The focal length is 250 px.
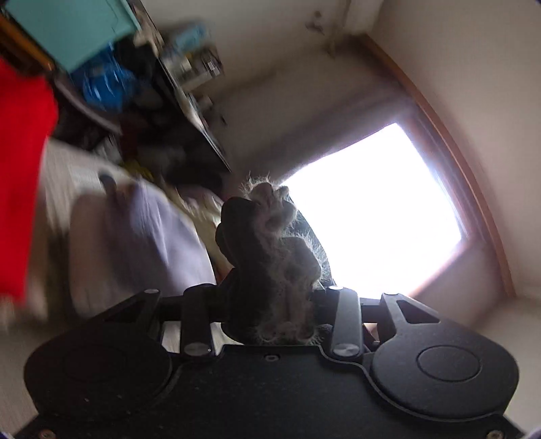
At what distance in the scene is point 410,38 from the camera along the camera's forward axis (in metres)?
1.391

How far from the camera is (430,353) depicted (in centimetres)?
5.1

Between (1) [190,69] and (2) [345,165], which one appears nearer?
(1) [190,69]

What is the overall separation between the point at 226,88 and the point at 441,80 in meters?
1.731

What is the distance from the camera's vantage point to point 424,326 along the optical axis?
2.47 inches

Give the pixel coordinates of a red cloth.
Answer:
[23,141]

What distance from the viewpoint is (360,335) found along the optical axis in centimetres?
6.5

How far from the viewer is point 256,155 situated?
1816mm

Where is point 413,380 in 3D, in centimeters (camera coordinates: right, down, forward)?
(3.4, 3.9, 4.3)

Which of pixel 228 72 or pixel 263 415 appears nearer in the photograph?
pixel 263 415

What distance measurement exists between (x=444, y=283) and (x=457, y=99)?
1512 mm

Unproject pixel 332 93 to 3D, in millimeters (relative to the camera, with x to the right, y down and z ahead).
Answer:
(501, -1015, 1845)

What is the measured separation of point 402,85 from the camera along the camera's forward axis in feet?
5.714

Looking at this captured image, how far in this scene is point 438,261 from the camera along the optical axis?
1800 millimetres

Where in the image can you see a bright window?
(372, 216)

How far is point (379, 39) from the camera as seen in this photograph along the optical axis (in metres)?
1.685

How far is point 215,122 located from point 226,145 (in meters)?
0.204

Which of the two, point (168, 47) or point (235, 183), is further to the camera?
point (235, 183)

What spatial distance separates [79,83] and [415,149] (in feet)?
7.501
